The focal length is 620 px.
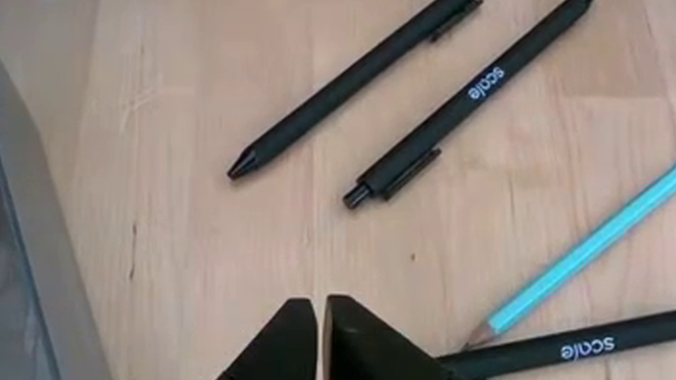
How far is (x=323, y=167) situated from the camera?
242mm

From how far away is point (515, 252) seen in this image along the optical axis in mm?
233

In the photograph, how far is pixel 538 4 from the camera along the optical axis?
0.281 metres

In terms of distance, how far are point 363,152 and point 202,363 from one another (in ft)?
0.329

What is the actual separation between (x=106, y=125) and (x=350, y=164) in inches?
3.89

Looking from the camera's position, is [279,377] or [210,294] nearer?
[279,377]

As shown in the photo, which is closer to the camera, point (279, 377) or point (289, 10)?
point (279, 377)

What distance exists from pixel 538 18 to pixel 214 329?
18.7cm

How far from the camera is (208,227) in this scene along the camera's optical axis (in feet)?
0.748

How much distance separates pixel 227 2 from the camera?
10.71 inches

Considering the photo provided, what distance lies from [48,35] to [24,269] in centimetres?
10.6

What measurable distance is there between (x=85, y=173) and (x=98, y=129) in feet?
0.066

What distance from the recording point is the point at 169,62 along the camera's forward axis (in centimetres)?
25.7

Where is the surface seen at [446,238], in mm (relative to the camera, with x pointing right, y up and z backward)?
(39, -18, -233)

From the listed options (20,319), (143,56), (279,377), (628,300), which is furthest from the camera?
(143,56)

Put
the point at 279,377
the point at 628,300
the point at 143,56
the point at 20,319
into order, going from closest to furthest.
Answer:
the point at 279,377 → the point at 20,319 → the point at 628,300 → the point at 143,56

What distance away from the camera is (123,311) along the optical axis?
0.696 feet

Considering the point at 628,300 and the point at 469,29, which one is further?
the point at 469,29

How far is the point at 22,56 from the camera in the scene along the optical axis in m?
0.255

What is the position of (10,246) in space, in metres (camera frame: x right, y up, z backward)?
(-0.122, -0.021, -0.218)

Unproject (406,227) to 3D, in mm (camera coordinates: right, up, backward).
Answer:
(24, -14, -234)

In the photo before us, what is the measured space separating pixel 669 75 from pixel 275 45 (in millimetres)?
160

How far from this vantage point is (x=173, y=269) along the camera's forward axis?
0.220 meters
